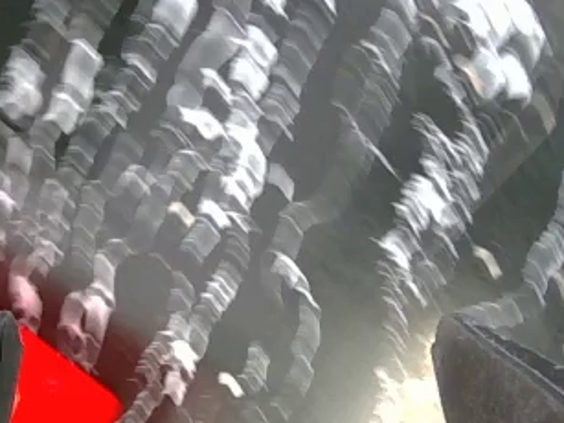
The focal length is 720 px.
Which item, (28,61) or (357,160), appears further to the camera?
(28,61)

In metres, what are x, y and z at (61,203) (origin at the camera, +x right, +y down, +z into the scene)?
(-0.131, -0.005, 0.418)

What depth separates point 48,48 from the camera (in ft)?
1.517

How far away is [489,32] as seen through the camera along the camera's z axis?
304 mm

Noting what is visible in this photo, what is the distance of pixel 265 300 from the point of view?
1.077 ft

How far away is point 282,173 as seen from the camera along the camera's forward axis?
341 millimetres

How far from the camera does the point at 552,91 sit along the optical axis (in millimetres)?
284

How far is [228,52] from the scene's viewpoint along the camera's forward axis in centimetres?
37.8

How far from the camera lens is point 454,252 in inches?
11.32

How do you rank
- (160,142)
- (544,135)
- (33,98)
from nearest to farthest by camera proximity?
(544,135), (160,142), (33,98)

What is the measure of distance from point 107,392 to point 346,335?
13.7 centimetres

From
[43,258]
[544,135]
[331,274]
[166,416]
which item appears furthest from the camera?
[43,258]

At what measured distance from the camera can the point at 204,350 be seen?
33.9cm

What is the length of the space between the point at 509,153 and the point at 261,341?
0.132 metres

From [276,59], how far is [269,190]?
6.7 centimetres

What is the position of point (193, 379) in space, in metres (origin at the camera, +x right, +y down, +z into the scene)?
(-0.042, 0.080, 0.338)

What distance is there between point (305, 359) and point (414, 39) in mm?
147

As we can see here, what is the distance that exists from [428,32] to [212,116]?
0.117 metres

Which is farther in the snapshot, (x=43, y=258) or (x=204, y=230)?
(x=43, y=258)

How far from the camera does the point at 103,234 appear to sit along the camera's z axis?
39.4 cm

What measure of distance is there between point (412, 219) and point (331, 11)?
114 millimetres

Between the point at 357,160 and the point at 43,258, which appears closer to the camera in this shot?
the point at 357,160

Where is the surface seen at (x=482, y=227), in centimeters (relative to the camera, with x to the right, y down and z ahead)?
(7.7, 0.6, 28.4)
